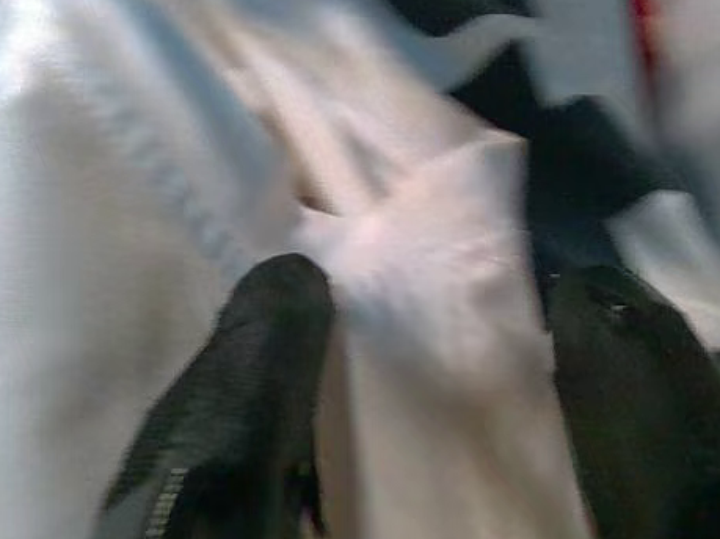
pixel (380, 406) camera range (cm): 10
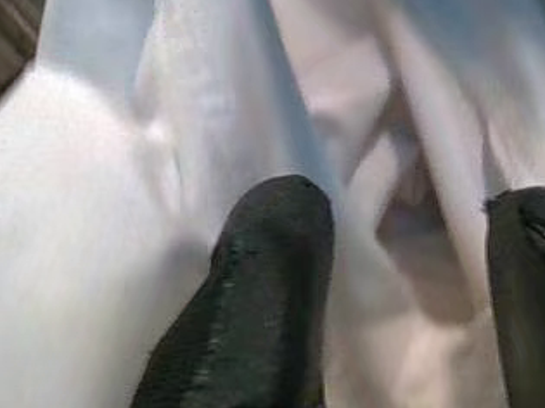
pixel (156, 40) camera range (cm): 13
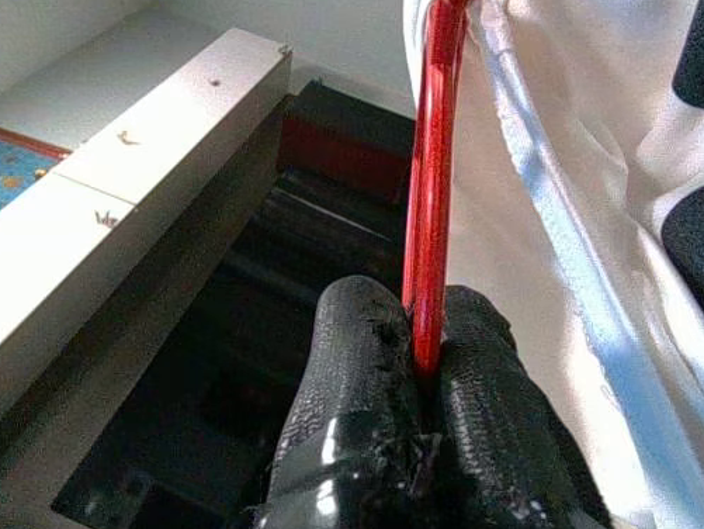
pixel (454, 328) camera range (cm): 8
